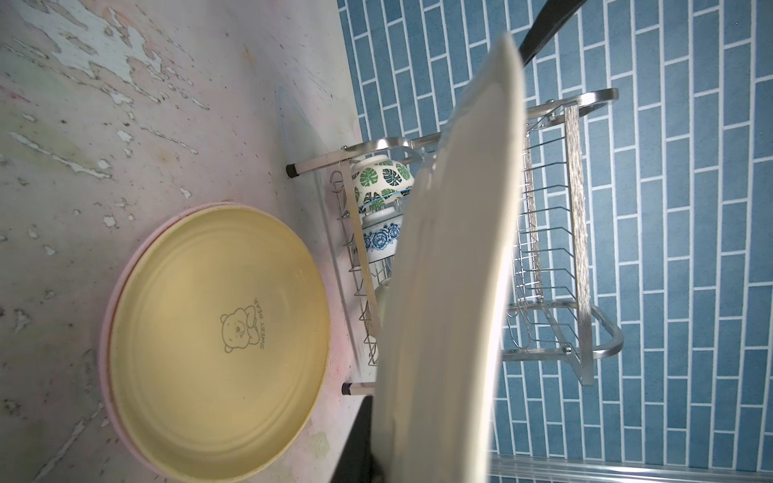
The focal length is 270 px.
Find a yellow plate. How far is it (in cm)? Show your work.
Location: (221, 331)
Edges: (111, 330), (326, 358)
Apparent size = √((326 − 111)² + (358 − 330)²) = 217 px
Real size ≈ 19.5 cm
Distance = focal length × real size / apparent size = 270 × 19.5 / 217 = 24.3 cm
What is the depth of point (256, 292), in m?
0.271
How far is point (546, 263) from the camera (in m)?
0.619
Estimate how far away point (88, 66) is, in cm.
17.4
